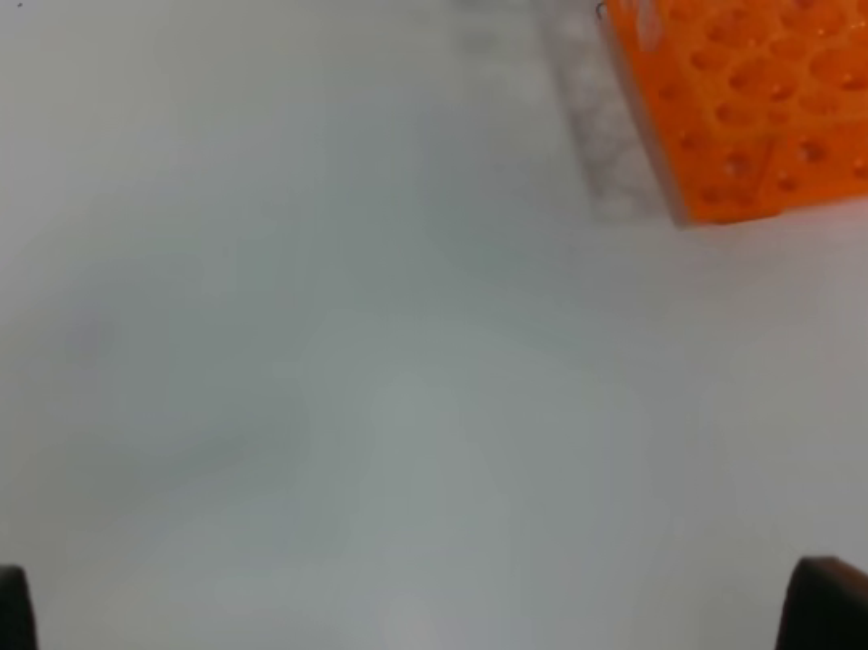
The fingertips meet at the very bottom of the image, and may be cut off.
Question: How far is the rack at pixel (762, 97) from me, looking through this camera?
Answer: 14.8 inches

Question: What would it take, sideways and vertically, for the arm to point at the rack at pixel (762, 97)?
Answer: right: 5.6 inches; up: 1.3 inches

